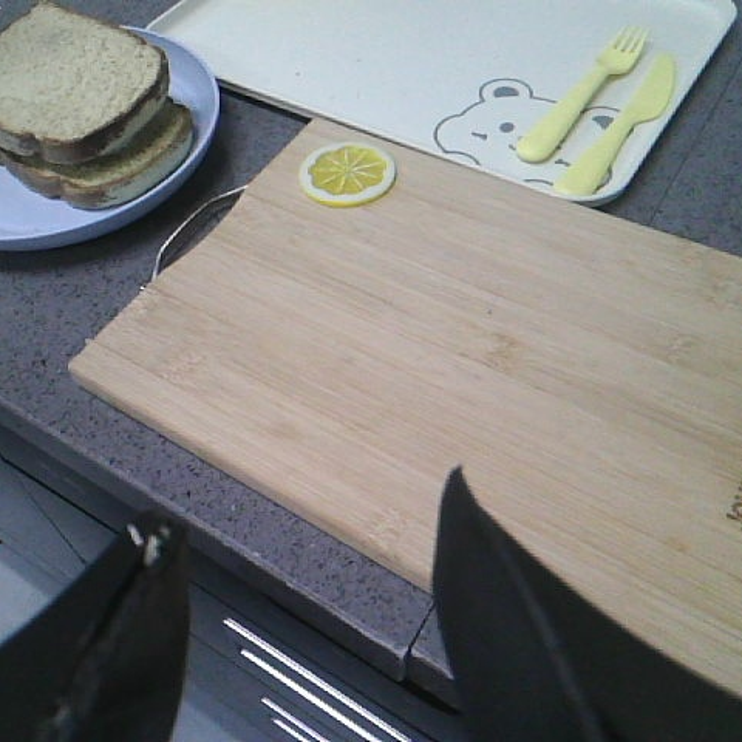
The side of the gripper that the bread seen at (x=64, y=88) is on is the left.
The along-axis distance from the fingertips to the bread seen at (x=64, y=88) works out to 406 millimetres.
In the gripper's frame, the bread seen at (x=64, y=88) sits relative to its pointing line, up or down, at 58 millimetres up.
